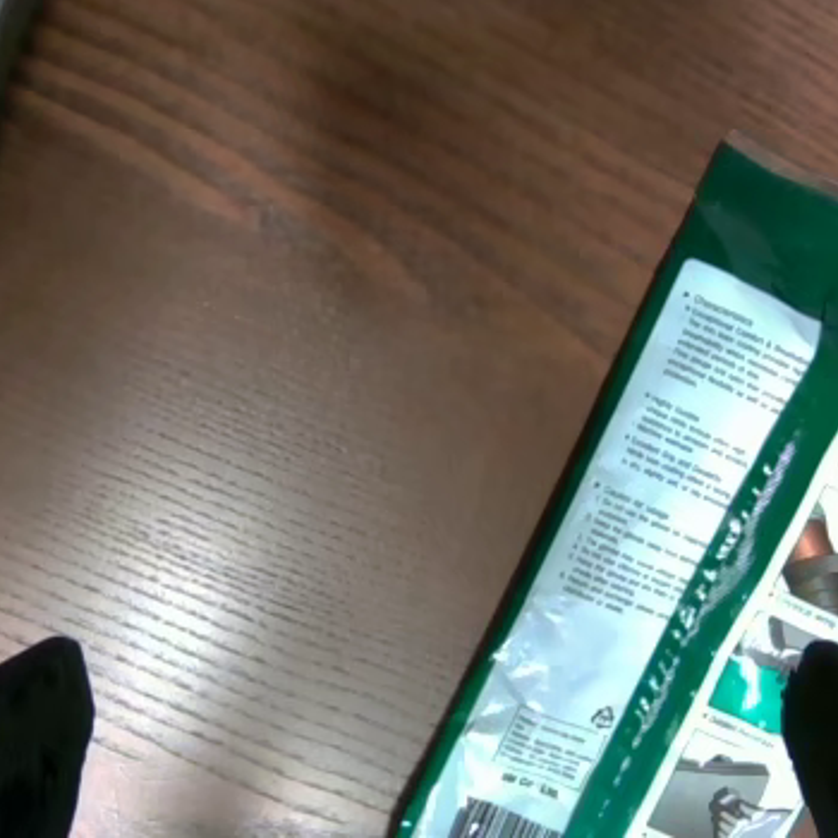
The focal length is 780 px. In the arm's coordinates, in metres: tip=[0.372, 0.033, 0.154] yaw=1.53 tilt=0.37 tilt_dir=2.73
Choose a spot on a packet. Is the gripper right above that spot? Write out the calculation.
Packet: at (827, 362)
Where the gripper would land: (359, 457)
Offset right in the picture ~ 0.155 m
Offset up in the picture ~ 0.033 m
Picture right, in the arm's axes = (cos(yaw), sin(yaw)) = (cos(1.53), sin(1.53)) = (0.041, 0.999)
Picture up, in the arm's axes = (-sin(yaw), cos(yaw)) = (-0.999, 0.041)
Move = offset right * picture right + offset up * picture up = 0.155 * (0.041, 0.999) + 0.033 * (-0.999, 0.041) = (-0.027, 0.156) m
Goal = tip + move = (0.372, 0.033) + (-0.027, 0.156) = (0.345, 0.189) m
Distance to move = sqrt((-0.027)**2 + 0.156**2) = 0.158 m
Lined up (within 0.02 m)? 0.158 >= 0.02, so no
